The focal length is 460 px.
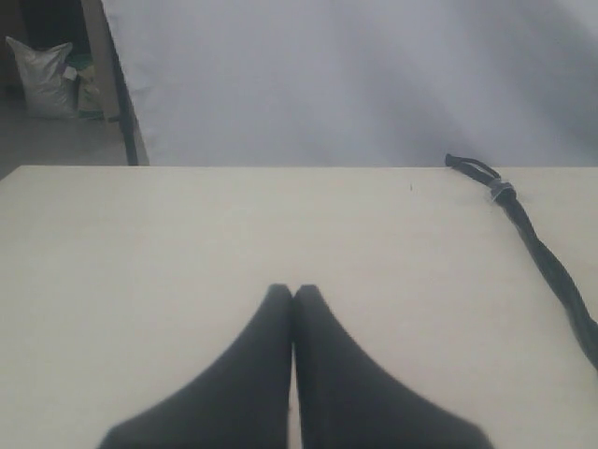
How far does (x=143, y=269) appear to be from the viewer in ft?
1.55

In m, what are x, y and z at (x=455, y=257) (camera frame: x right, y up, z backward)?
(0.170, -0.058, -0.496)

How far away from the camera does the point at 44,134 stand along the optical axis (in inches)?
100.82

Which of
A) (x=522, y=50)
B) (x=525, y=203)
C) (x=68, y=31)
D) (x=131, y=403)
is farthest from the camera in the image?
(x=68, y=31)

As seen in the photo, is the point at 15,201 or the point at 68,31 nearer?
the point at 15,201

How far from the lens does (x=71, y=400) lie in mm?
328

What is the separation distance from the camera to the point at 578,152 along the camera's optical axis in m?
0.97

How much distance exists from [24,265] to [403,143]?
0.73 metres

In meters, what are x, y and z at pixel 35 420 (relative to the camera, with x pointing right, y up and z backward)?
(-0.177, -0.146, -0.313)

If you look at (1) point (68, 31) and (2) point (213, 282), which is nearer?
(2) point (213, 282)

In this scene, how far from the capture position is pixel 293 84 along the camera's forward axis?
0.92 m

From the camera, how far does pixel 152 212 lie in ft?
1.92

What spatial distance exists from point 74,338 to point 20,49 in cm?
285.4

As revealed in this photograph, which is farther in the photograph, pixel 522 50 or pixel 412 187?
pixel 522 50

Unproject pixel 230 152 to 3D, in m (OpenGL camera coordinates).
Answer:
(-0.143, 0.109, -0.975)

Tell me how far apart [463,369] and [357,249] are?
182 millimetres

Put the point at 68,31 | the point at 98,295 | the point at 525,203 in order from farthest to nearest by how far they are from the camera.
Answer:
the point at 68,31 → the point at 525,203 → the point at 98,295

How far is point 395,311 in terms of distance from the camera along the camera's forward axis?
1.362ft

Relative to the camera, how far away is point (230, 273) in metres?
0.47

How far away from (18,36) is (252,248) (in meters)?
2.93

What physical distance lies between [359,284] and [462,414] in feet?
0.51

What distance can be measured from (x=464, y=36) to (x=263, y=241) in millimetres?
624

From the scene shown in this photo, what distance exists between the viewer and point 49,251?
500 mm
